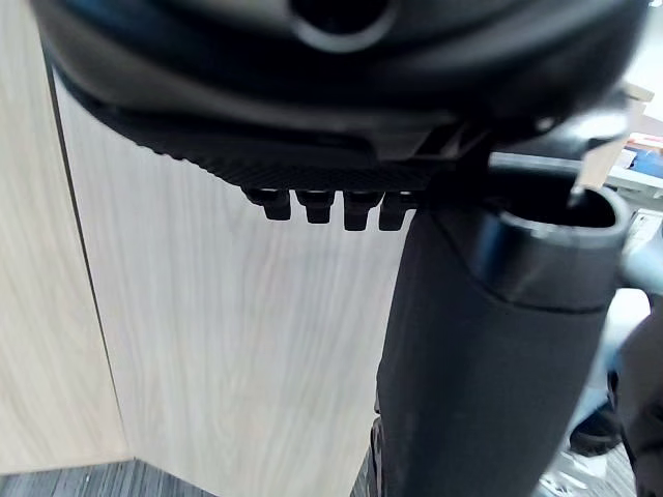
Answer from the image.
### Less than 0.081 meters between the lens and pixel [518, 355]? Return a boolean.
true

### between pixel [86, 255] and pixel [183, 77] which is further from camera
pixel [86, 255]

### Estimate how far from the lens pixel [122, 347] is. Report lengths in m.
0.458 meters

